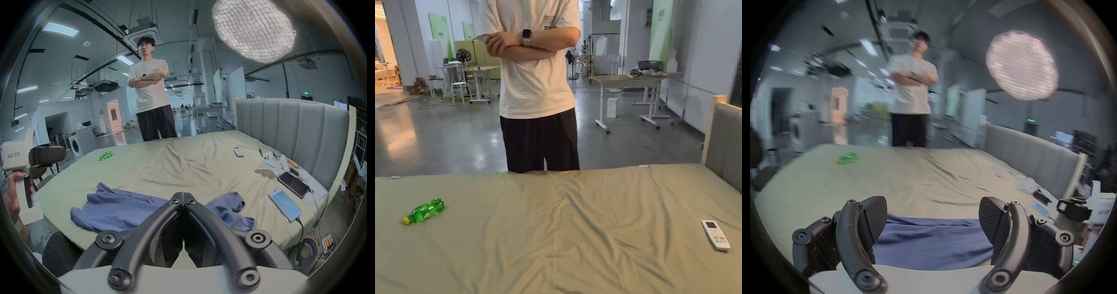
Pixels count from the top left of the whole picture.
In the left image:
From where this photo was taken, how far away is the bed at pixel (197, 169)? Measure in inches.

about 21.8 inches

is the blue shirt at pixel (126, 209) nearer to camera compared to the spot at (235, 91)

yes

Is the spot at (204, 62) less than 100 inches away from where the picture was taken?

no

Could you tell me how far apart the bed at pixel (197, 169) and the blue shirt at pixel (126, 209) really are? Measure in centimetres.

about 38.4 centimetres

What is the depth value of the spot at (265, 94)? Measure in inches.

about 221.1 inches

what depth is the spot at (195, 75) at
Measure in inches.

about 234.4 inches

